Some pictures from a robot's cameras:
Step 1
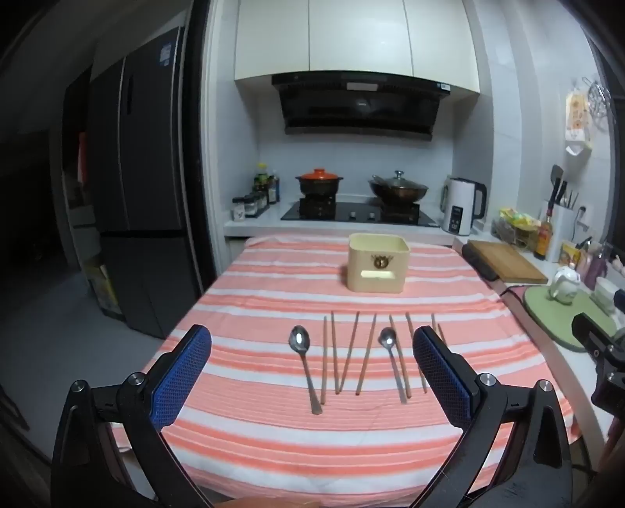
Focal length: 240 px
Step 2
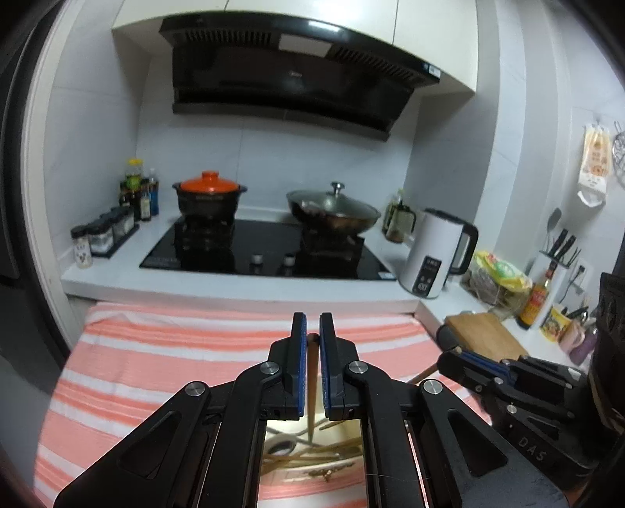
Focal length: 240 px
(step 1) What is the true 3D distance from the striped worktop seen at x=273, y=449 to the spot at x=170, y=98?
Approximately 123.0 centimetres
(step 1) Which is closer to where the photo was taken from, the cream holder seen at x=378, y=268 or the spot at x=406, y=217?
The cream holder seen at x=378, y=268
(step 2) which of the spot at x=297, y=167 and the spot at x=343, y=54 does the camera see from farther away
The spot at x=297, y=167
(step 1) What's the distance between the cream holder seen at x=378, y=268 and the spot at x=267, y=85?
Approximately 116.4 centimetres
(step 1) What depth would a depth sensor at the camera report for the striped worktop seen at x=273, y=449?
Approximately 25.6 centimetres
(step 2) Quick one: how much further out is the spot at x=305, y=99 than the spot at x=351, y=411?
Approximately 67.6 centimetres
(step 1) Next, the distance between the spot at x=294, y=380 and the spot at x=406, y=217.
Approximately 99.8 centimetres
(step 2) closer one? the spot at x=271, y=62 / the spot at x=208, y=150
The spot at x=271, y=62
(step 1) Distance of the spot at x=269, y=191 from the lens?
Approximately 140.1 centimetres
